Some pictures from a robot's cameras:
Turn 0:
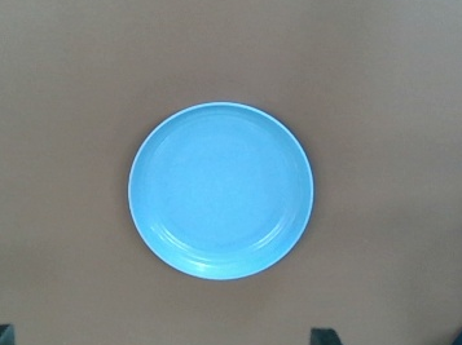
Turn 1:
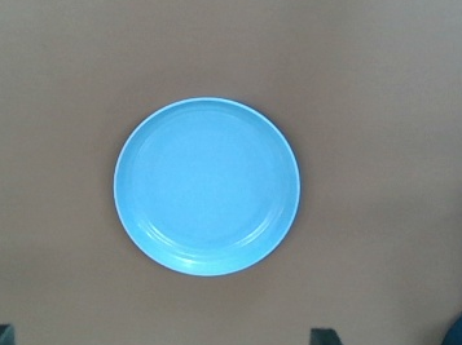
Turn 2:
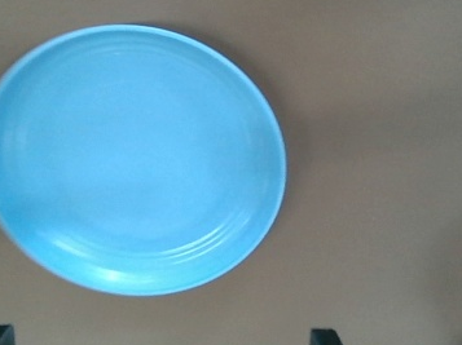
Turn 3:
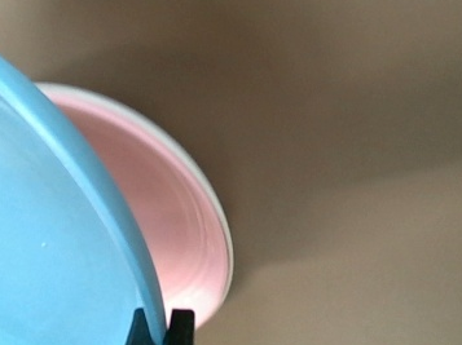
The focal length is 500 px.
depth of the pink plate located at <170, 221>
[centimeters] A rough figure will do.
Maybe 28 cm.
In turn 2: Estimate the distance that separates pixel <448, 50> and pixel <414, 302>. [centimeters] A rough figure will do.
Around 21 cm, point to point.
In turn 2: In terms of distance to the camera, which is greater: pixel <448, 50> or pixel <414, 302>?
Pixel <414, 302>, I'd say.
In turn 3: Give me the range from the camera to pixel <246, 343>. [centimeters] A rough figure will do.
Approximately 35 cm.
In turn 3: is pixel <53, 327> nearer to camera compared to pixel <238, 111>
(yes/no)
yes
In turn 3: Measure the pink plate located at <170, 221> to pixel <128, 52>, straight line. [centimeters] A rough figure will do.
About 10 cm apart.
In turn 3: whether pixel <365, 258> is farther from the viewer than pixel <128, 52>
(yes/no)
yes
